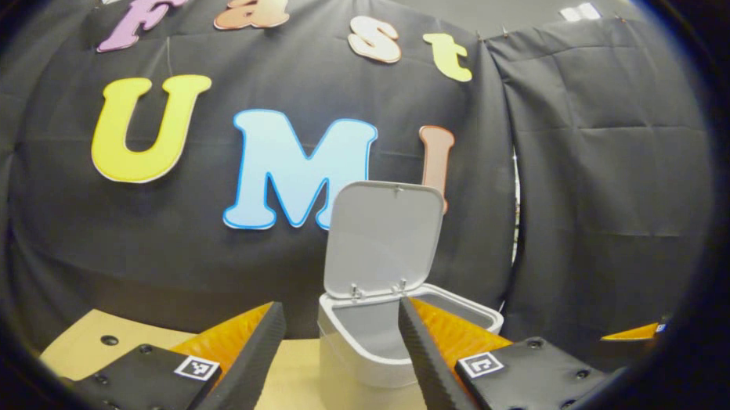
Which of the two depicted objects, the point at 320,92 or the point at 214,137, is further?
the point at 320,92

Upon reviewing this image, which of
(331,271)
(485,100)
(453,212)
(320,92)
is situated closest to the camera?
(331,271)

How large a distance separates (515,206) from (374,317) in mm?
899

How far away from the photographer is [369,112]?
0.720 metres

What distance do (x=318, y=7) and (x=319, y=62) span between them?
33.3cm

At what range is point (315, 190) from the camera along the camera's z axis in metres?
0.635

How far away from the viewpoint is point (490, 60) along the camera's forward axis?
1.057 meters

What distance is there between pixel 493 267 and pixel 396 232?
2.390 feet

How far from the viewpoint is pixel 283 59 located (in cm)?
59.9

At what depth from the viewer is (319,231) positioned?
2.135 ft

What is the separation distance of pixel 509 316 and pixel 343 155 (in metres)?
0.962

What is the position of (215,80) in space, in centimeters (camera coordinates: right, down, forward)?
(-40.2, -38.7, 51.3)

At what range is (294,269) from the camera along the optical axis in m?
0.622

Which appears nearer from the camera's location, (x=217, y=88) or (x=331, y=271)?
(x=331, y=271)

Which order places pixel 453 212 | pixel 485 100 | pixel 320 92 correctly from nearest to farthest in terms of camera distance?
pixel 320 92 → pixel 453 212 → pixel 485 100

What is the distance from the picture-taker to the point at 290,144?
606 mm

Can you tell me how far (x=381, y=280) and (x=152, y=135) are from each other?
67.4cm

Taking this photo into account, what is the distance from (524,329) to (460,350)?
1023 millimetres

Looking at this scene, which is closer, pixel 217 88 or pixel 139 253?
pixel 139 253

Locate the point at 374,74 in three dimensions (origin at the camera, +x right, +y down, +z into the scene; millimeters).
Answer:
(41, -494, 737)

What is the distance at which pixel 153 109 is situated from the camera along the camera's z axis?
440mm

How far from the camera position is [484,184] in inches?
36.57

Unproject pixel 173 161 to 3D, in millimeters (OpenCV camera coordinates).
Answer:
(-474, -119, 482)
